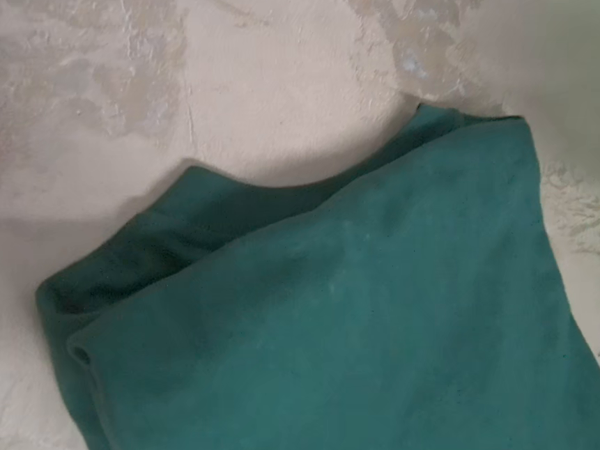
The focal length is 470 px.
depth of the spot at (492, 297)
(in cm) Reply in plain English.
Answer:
In this image, the depth of the spot at (492, 297) is roughly 26 cm.
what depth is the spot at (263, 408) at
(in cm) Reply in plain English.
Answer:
The camera is separated from the spot at (263, 408) by 17 cm.
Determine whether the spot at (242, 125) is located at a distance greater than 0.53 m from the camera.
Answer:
No
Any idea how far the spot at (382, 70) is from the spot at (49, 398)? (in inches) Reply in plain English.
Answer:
distance from the spot at (382, 70) to the spot at (49, 398) is roughly 9 in
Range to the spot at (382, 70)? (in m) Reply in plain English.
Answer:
Seen from the camera, the spot at (382, 70) lies at a depth of 0.27 m.
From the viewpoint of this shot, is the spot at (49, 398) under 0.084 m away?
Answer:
No
